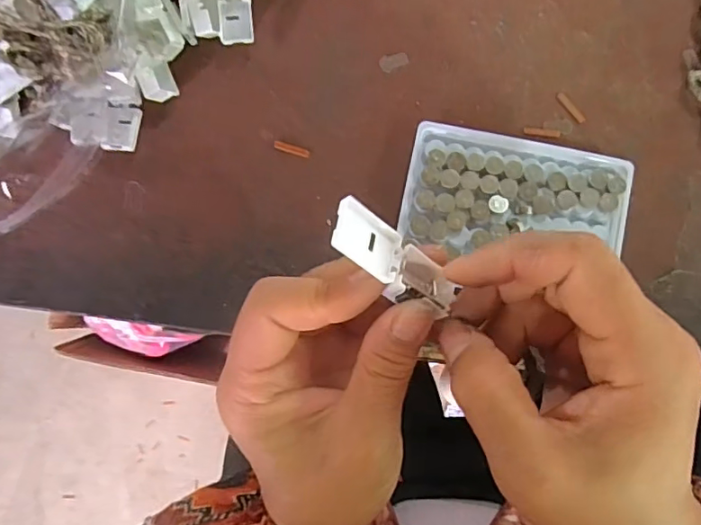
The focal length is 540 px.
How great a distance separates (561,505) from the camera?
160 millimetres

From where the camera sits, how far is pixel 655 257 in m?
0.306

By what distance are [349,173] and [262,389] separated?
6.80 inches

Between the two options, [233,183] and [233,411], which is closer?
[233,411]

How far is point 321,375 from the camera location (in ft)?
0.720

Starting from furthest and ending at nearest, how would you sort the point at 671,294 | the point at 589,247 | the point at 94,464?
the point at 94,464 → the point at 671,294 → the point at 589,247

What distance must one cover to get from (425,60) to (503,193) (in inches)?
3.89

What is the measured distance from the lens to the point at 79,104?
0.336 metres

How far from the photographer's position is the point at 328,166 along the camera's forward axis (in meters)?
0.331

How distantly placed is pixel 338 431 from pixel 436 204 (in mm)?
161

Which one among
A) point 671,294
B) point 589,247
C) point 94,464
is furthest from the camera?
point 94,464

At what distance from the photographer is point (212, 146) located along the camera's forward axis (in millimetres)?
335

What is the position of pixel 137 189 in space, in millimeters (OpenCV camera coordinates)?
(-128, -44, 338)

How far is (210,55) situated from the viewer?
34.1 centimetres

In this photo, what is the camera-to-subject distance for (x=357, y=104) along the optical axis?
336 millimetres

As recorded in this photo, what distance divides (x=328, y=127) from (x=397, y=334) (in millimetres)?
186

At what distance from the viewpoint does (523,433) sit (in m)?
0.162

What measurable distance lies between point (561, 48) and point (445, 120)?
87mm

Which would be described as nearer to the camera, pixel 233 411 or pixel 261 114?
pixel 233 411

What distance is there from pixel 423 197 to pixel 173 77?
0.171 metres

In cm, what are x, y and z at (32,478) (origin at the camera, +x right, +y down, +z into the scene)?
(-59.2, 40.5, 106.1)

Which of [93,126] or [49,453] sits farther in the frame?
[49,453]

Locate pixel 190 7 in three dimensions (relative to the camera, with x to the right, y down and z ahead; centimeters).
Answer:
(-9.5, -15.3, 33.2)
